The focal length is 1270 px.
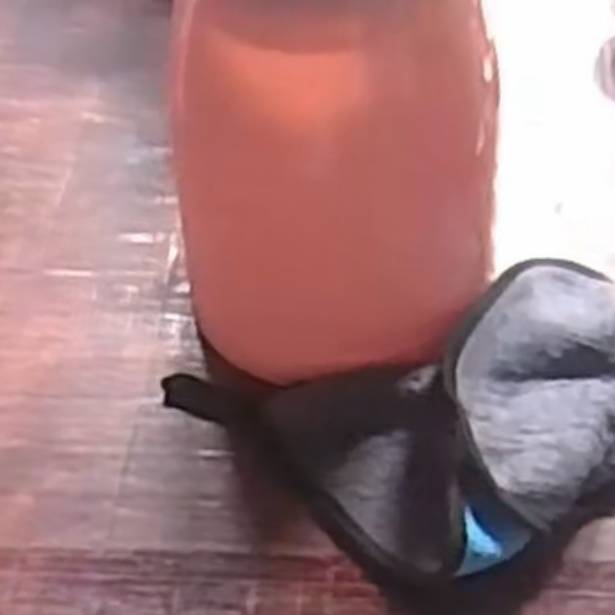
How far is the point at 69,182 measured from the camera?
0.65m

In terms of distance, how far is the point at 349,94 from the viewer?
1.542 ft

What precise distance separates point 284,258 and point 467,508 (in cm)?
12.7

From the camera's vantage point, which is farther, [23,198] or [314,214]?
[23,198]

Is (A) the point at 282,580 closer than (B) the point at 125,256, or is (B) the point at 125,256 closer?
(A) the point at 282,580

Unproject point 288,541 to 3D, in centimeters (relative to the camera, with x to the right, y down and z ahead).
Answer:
(-0.8, 9.1, 49.3)

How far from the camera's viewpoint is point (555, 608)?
0.47 m

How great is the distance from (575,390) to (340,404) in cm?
9.6

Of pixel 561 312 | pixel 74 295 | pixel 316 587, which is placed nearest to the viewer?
pixel 316 587

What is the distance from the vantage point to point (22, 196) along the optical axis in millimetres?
646

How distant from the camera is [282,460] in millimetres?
516

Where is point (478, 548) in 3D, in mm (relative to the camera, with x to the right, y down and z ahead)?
(61, 86, 451)

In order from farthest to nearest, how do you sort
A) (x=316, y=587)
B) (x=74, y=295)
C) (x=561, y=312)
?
1. (x=74, y=295)
2. (x=561, y=312)
3. (x=316, y=587)

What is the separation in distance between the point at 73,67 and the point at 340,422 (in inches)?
12.06

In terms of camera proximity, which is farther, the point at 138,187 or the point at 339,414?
the point at 138,187

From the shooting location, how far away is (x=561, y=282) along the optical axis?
547 millimetres

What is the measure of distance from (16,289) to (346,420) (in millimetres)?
177

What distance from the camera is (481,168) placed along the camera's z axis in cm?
51.9

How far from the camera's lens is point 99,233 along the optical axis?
2.039ft

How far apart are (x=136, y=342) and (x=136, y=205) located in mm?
94

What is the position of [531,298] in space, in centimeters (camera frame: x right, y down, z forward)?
(9.4, -0.4, 53.8)

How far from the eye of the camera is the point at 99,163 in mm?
661

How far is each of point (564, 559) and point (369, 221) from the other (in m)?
0.15
